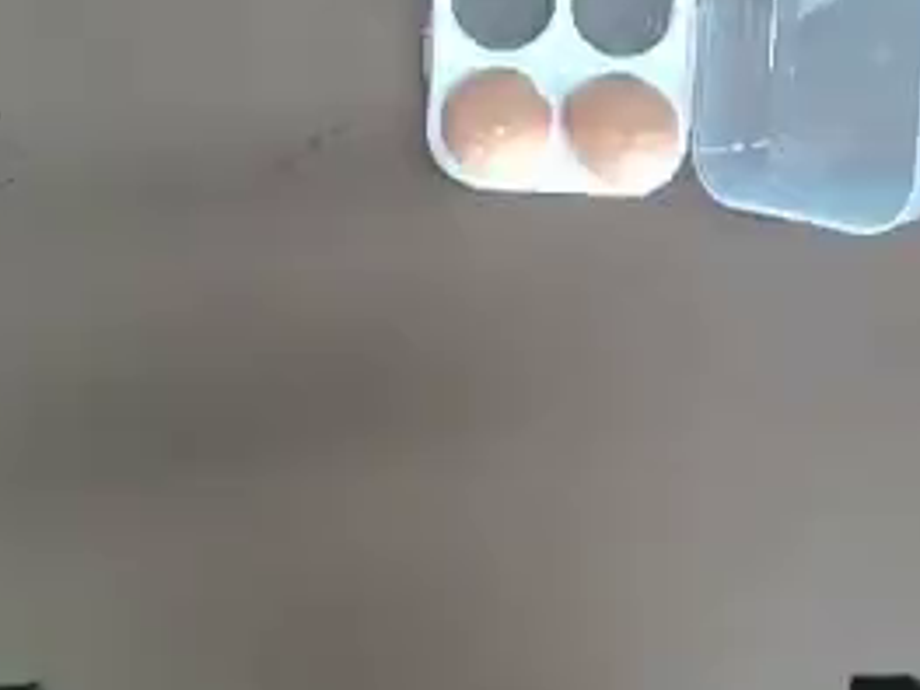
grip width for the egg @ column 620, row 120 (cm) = 5
